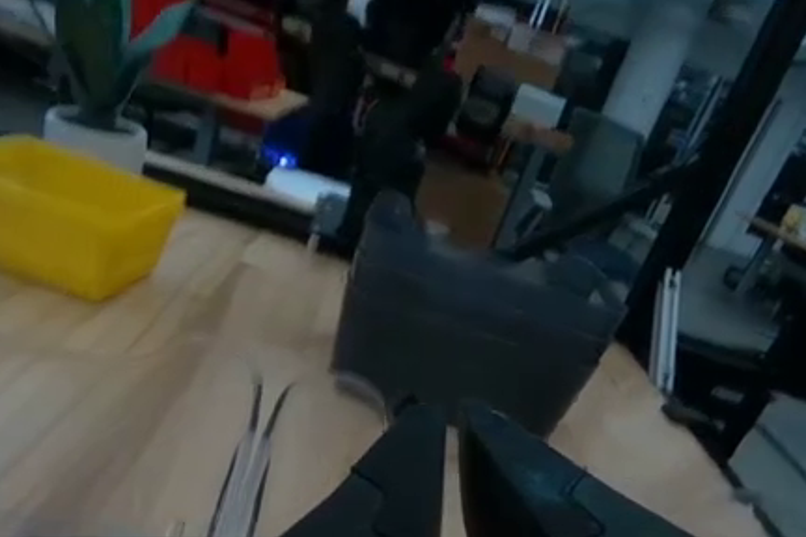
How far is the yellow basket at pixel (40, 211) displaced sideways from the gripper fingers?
266 millimeters left
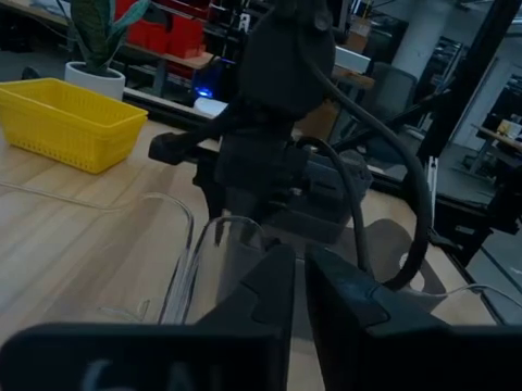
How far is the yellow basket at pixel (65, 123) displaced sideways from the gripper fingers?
258 millimeters left
